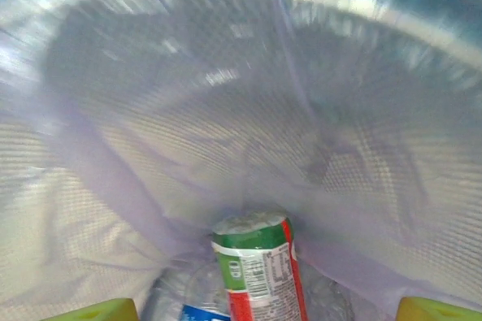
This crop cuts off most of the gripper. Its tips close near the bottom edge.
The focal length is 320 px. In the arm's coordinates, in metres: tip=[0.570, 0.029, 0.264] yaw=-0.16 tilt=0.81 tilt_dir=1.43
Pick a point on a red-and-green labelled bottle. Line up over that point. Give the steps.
Red-and-green labelled bottle: at (264, 306)
Spot straight below the gripper: (268, 312)
Offset right in the picture ≈ -0.003 m
Offset up in the picture ≈ 0.005 m
Picture right, in the arm's axes = (cos(yaw), sin(yaw)) = (cos(-0.16), sin(-0.16)) = (0.987, -0.159)
Picture up, in the arm's axes = (-sin(yaw), cos(yaw)) = (0.159, 0.987)
Move = offset right × picture right + offset up × picture up = -0.003 × (0.987, -0.159) + 0.005 × (0.159, 0.987) = (-0.002, 0.005) m
Target = tip + move = (0.570, 0.029) + (-0.002, 0.005) = (0.568, 0.034) m
Distance to move = √((-0.002)² + 0.005²) = 0.005 m
Lined up already (within 0.02 m)? 0.005 < 0.02, so yes
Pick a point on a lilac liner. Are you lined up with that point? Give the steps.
Lilac liner: at (244, 119)
Spot straight below the gripper: (268, 312)
Offset right in the picture ≈ -0.010 m
Offset up in the picture ≈ 0.086 m
Picture right, in the arm's axes = (cos(yaw), sin(yaw)) = (cos(-0.16), sin(-0.16)) = (0.987, -0.159)
Picture up, in the arm's axes = (-sin(yaw), cos(yaw)) = (0.159, 0.987)
Move = offset right × picture right + offset up × picture up = -0.010 × (0.987, -0.159) + 0.086 × (0.159, 0.987) = (0.004, 0.086) m
Target = tip + move = (0.570, 0.029) + (0.004, 0.086) = (0.574, 0.115) m
Distance to move = √(0.004² + 0.086²) = 0.086 m
Lined up (within 0.02 m)? 0.086 ≥ 0.02, so no
